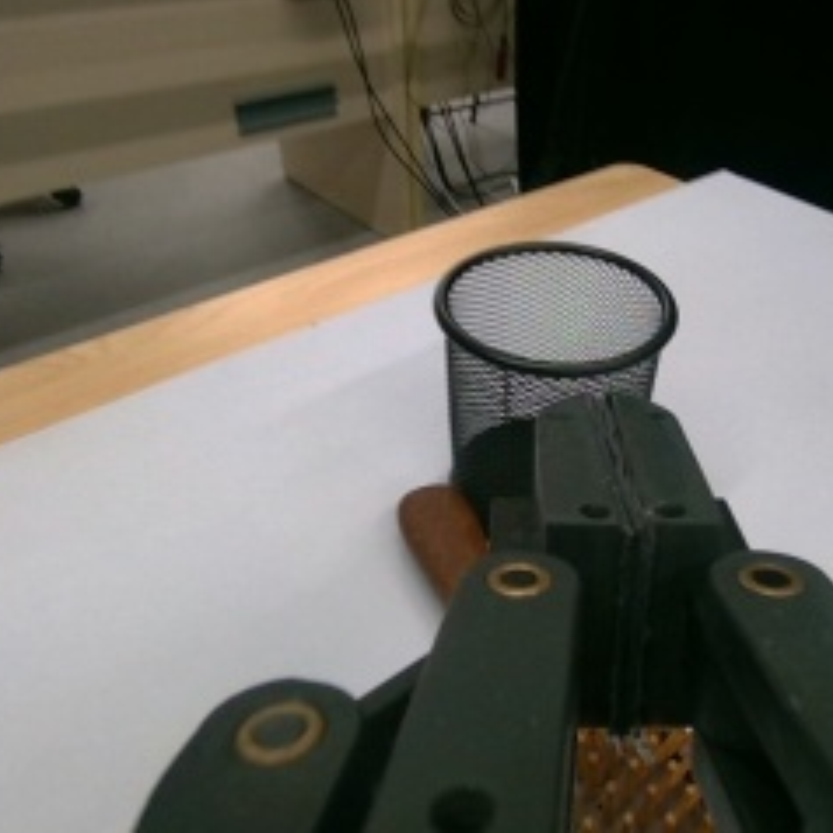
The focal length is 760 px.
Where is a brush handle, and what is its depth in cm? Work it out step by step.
Location: (439, 530)
Edge pixels: (415, 556), (474, 519)
Span in pixels = √((474 - 415)² + (556 - 519)²) = 70 px
Real span ≈ 2.7 cm
Distance = focal length · real span / span in pixels = 760 · 2.7 / 70 = 29.3 cm
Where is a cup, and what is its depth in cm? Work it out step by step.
Location: (558, 337)
Edge pixels: (450, 414), (639, 263)
Span in pixels = √((639 - 450)² + (414 - 263)²) = 242 px
Real span ≈ 9.6 cm
Distance = focal length · real span / span in pixels = 760 · 9.6 / 242 = 30.1 cm
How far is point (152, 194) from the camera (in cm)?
198.3
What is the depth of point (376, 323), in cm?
44.0
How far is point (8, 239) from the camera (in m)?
1.755
